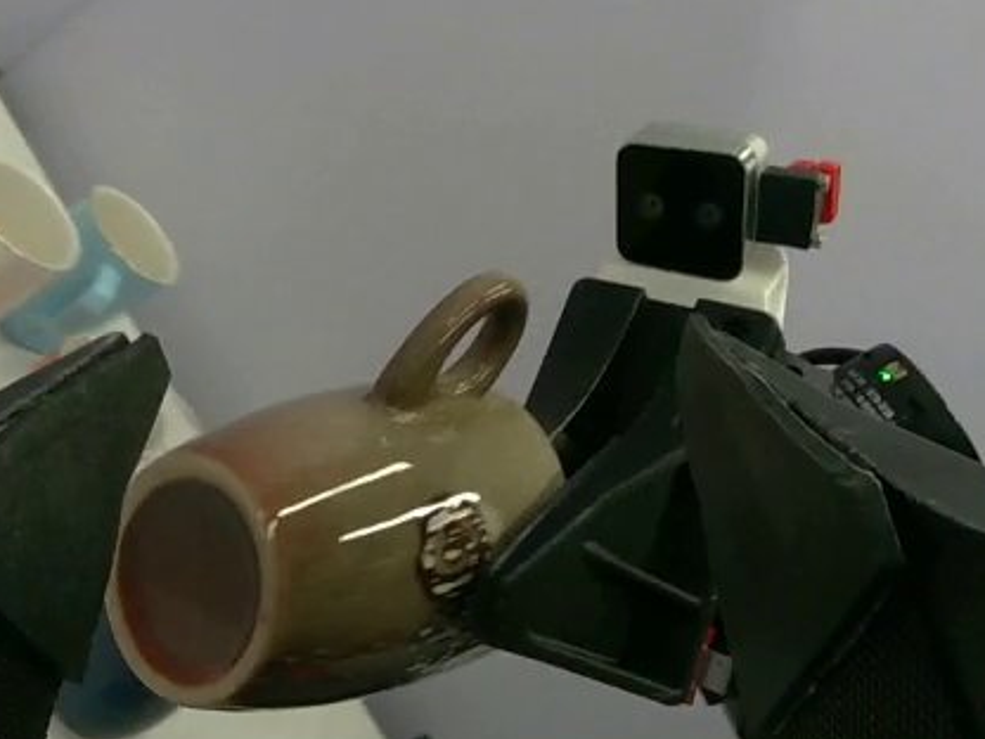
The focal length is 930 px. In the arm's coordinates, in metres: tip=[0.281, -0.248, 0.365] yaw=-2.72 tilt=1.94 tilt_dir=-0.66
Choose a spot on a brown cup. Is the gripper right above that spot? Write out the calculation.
Brown cup: pixel (304, 548)
Going straight down, the gripper lands at: (258, 513)
Gap right in the image ≈ 0.009 m
Gap up in the image ≈ -0.003 m
Image right, in the arm's axes = (cos(yaw), sin(yaw)) = (cos(-2.72), sin(-2.72)) = (-0.912, -0.409)
Image up, in the arm's axes = (-sin(yaw), cos(yaw)) = (0.409, -0.912)
Move = gap right × image right + gap up × image up = 0.009 × (-0.912, -0.409) + (-0.003) × (0.409, -0.912) = (-0.009, -0.001) m
Target = tip + move = (0.281, -0.248) + (-0.009, -0.001) = (0.272, -0.249) m
Distance to move = √((-0.009)² + (-0.001)²) = 0.009 m
Lined up (within 0.02 m)? 0.009 < 0.02, so yes
